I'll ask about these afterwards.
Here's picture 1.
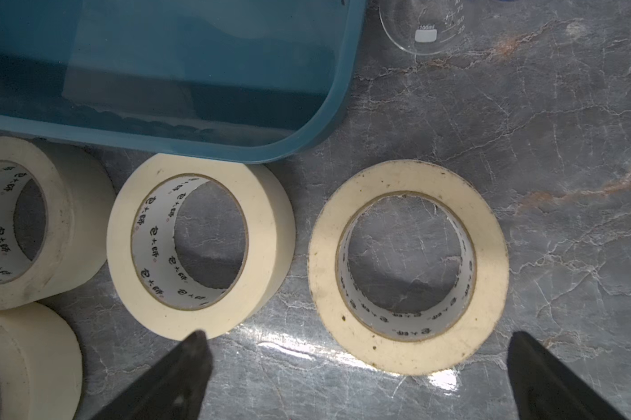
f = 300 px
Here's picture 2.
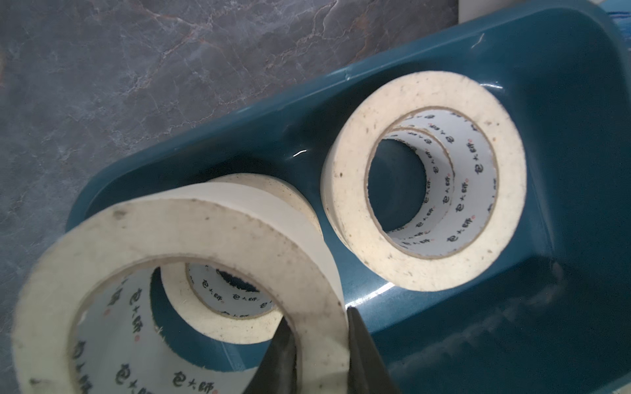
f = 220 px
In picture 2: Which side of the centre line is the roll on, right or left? right
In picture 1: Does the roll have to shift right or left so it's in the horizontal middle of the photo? left
